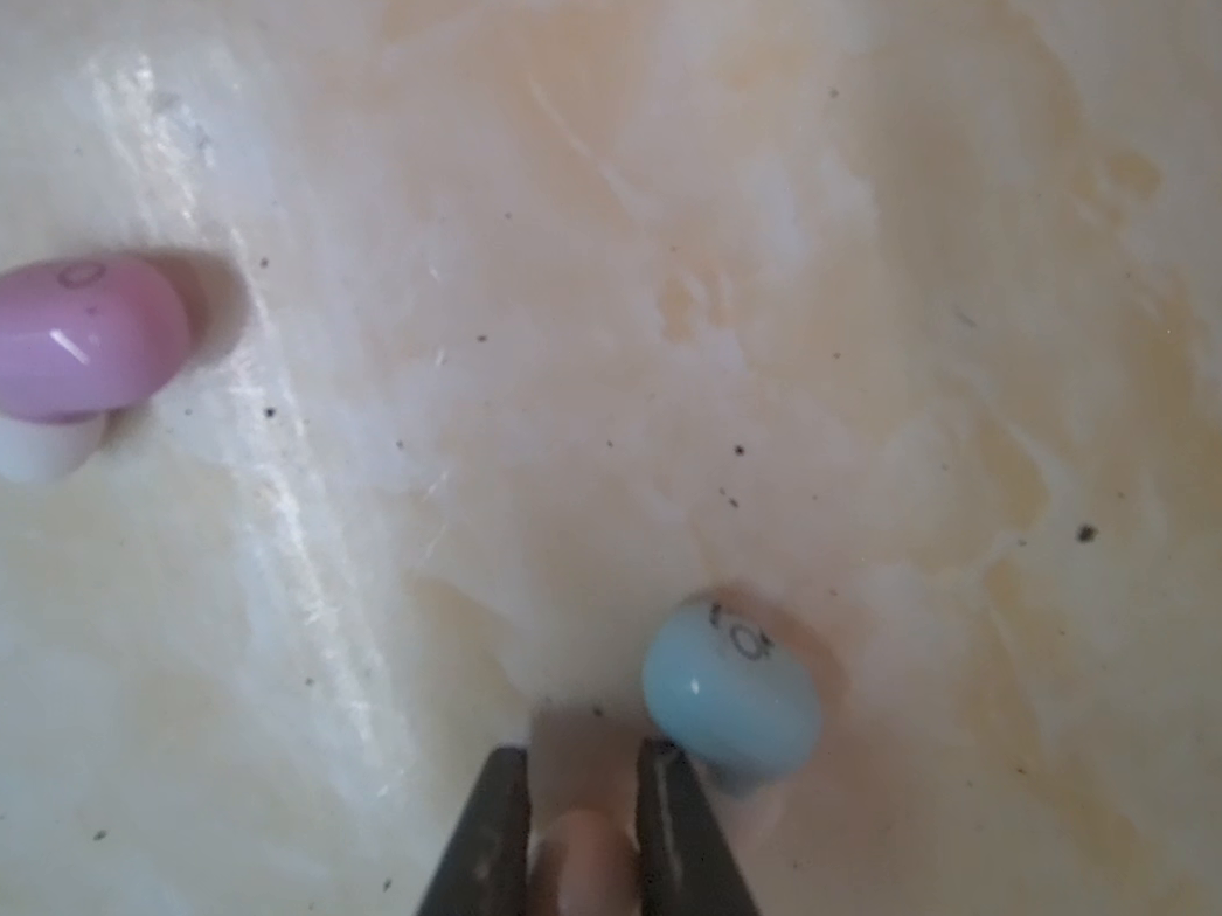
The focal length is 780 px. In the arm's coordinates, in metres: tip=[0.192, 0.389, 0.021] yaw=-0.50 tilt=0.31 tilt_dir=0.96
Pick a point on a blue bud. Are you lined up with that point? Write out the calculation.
Blue bud: pixel (734, 682)
Where the gripper would land: (579, 784)
Offset right in the image ≈ 0.017 m
Offset up in the image ≈ 0.016 m
Image right, in the arm's axes = (cos(yaw), sin(yaw)) = (cos(-0.50), sin(-0.50)) = (0.878, -0.479)
Image up, in the arm's axes = (-sin(yaw), cos(yaw)) = (0.479, 0.878)
Move = offset right × image right + offset up × image up = 0.017 × (0.878, -0.479) + 0.016 × (0.479, 0.878) = (0.023, 0.006) m
Goal = tip + move = (0.192, 0.389) + (0.023, 0.006) = (0.215, 0.395) m
Distance to move = √(0.023² + 0.006²) = 0.024 m
Lined up (within 0.02 m)? 0.024 ≥ 0.02, so no
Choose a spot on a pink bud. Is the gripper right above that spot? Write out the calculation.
Pink bud: pixel (583, 886)
Where the gripper would land: (579, 784)
Offset right in the image ≈ 0.000 m
Offset up in the image ≈ -0.007 m
Image right, in the arm's axes = (cos(yaw), sin(yaw)) = (cos(-0.50), sin(-0.50)) = (0.878, -0.479)
Image up, in the arm's axes = (-sin(yaw), cos(yaw)) = (0.479, 0.878)
Move = offset right × image right + offset up × image up = 0.000 × (0.878, -0.479) + (-0.007) × (0.479, 0.878) = (-0.003, -0.006) m
Goal = tip + move = (0.192, 0.389) + (-0.003, -0.006) = (0.189, 0.383) m
Distance to move = √((-0.003)² + (-0.006)²) = 0.007 m
Lined up (within 0.02 m)? 0.007 < 0.02, so yes
